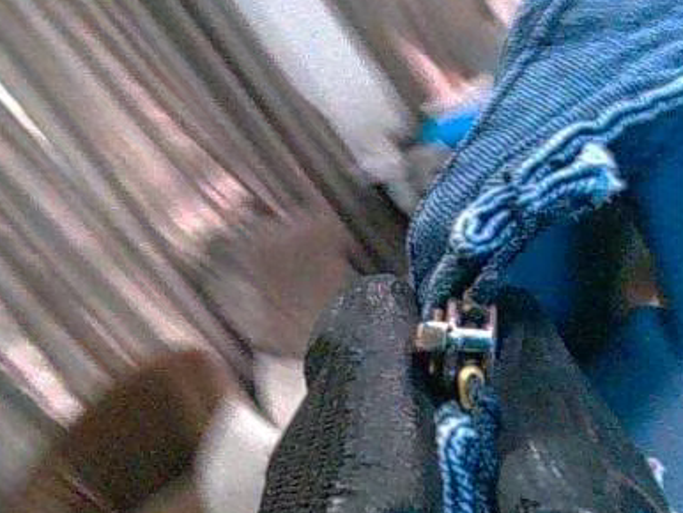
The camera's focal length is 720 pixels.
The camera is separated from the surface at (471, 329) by 7.5 cm.
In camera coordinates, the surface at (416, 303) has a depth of 8.1 cm.
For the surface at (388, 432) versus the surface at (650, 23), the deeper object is the surface at (650, 23).
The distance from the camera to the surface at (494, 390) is 7.0 cm.
